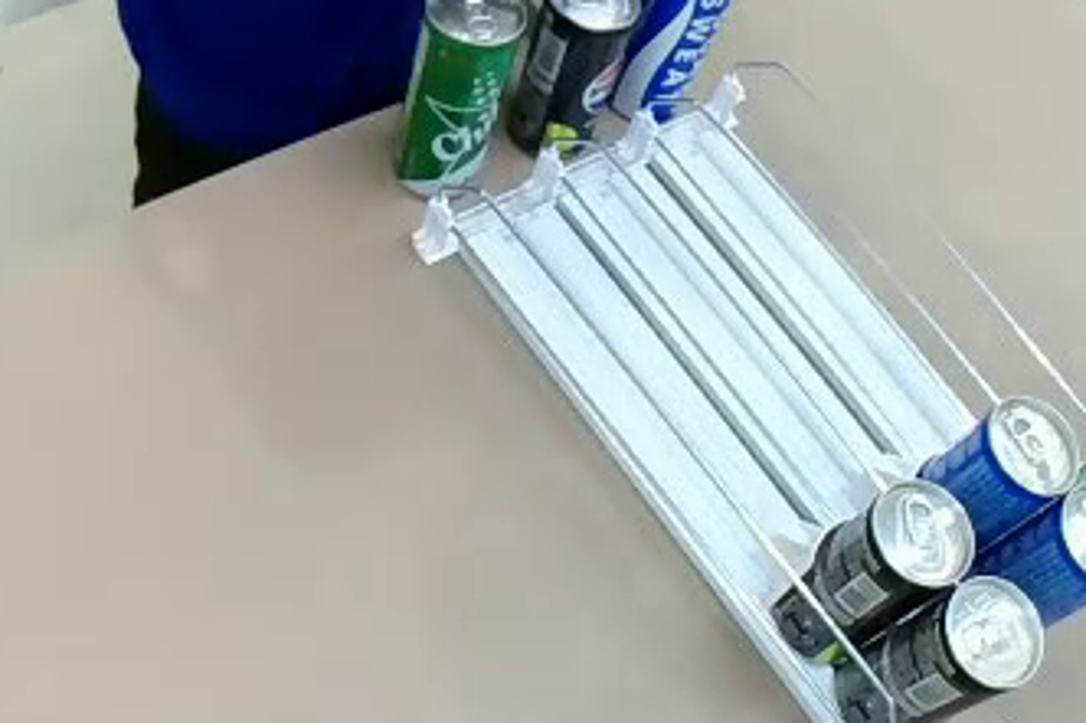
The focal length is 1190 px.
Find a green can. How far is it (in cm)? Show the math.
Position in the image: (472, 24)
Opposite edges: (414, 76), (501, 94)
Apparent size = sqrt((501 - 414)^2 + (94 - 76)^2) = 89 px
Physical size ≈ 4.6 cm
Depth = focal length * physical size / apparent size = 1190 * 4.6 / 89 = 61.5 cm
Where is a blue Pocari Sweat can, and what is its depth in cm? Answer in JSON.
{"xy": [1077, 551], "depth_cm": 51.0}
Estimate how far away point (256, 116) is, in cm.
86.2
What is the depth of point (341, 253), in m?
0.64
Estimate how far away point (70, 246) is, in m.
0.59
